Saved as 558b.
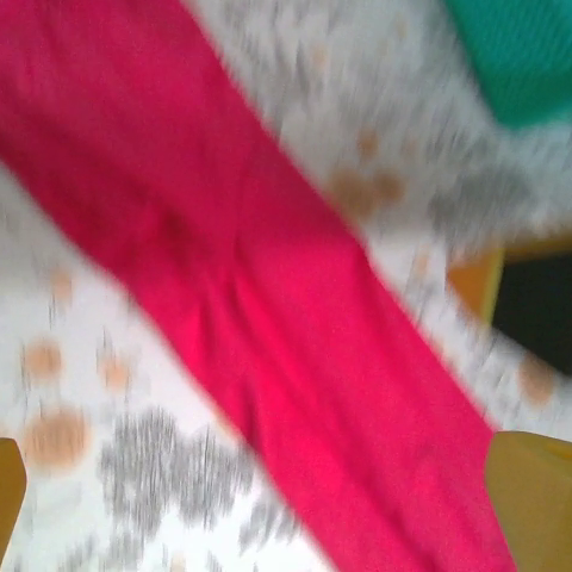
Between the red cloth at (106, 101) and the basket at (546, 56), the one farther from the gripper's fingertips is the basket.
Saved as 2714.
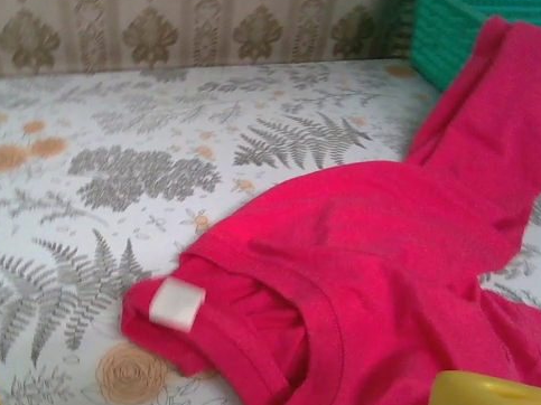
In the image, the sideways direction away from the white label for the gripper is right.
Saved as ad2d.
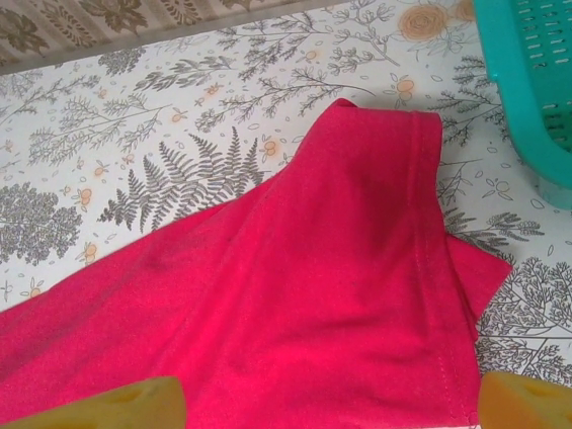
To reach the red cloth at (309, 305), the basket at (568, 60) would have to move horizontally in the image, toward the left.
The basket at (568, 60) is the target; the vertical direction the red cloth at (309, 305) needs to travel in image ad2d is up.
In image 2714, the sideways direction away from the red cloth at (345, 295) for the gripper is left.
